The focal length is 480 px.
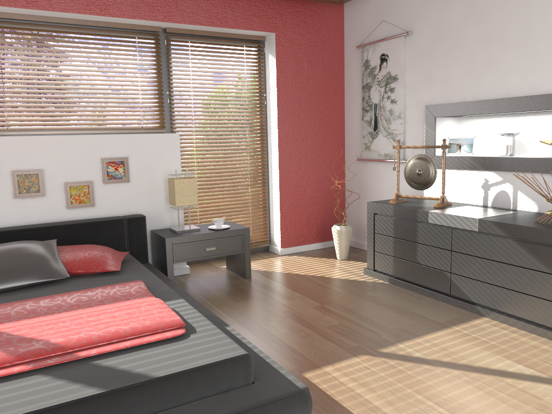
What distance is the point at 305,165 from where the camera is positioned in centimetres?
474

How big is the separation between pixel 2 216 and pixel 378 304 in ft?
8.87

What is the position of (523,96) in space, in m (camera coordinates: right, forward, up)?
(1.66, 3.21, 0.74)

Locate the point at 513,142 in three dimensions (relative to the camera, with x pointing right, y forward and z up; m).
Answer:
(1.71, 3.43, 0.46)

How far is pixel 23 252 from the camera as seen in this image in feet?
9.35

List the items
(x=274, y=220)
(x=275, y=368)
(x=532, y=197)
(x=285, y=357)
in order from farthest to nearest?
(x=274, y=220)
(x=532, y=197)
(x=285, y=357)
(x=275, y=368)

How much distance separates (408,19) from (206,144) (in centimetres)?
207

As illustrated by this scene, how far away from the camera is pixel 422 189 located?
3.65 metres

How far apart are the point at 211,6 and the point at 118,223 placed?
2007 mm

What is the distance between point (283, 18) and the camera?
444 cm

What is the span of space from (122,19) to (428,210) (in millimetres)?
2770

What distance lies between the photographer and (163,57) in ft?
13.6

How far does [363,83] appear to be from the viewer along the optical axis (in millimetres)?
4587

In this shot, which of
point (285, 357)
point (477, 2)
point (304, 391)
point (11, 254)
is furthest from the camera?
point (477, 2)

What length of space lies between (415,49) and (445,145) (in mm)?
1033

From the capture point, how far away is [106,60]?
394 cm

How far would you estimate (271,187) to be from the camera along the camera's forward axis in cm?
474

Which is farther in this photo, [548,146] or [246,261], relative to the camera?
[246,261]

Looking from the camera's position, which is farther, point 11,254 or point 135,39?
point 135,39

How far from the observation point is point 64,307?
2.36m

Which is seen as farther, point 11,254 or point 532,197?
point 532,197

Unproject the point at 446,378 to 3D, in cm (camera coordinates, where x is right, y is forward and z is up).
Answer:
(80, 224, -80)

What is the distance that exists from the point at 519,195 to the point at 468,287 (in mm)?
784
